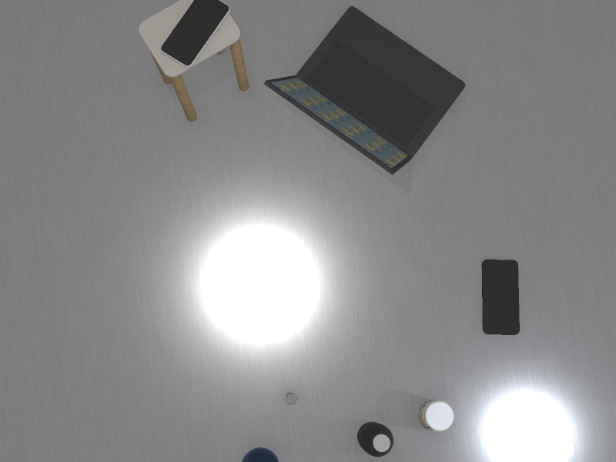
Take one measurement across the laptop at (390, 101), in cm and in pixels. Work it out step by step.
Actual size: about 30.9 cm
Edge pixels: (316, 49), (431, 130)
Apparent size = sqrt((431 - 316)^2 + (130 - 49)^2) = 141 px
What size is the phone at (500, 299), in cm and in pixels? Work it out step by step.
Actual size: about 15.6 cm
Edge pixels: (500, 259), (500, 334)
Apparent size = 334 - 259 = 75 px
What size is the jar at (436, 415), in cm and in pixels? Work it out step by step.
Actual size: about 6.8 cm
Edge pixels: (418, 415), (453, 415)
Apparent size = 453 - 418 = 35 px
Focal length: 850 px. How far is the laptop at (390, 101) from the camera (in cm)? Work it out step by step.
Distance from the camera = focal length * actual size / apparent size = 850 * 30.9 / 141 = 186.3 cm
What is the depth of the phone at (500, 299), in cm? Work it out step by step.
Distance from the camera = focal length * actual size / apparent size = 850 * 15.6 / 75 = 176.8 cm
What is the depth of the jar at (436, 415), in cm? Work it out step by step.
Distance from the camera = focal length * actual size / apparent size = 850 * 6.8 / 35 = 165.1 cm
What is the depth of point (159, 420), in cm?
172.8
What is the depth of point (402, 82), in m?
1.853
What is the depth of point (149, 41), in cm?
159.4
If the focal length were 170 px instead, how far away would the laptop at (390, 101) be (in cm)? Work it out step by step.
Distance from the camera = focal length * actual size / apparent size = 170 * 30.9 / 141 = 37.3 cm
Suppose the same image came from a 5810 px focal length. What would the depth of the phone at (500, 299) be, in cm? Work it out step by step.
Distance from the camera = focal length * actual size / apparent size = 5810 * 15.6 / 75 = 1208.5 cm
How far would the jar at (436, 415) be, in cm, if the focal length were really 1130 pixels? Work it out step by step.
Distance from the camera = focal length * actual size / apparent size = 1130 * 6.8 / 35 = 219.5 cm
